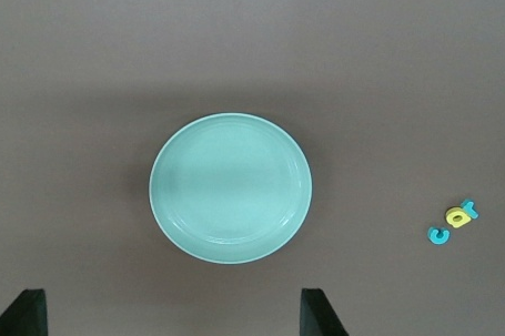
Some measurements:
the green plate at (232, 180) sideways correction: 4.8 cm right.
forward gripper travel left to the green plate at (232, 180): 37.8 cm.
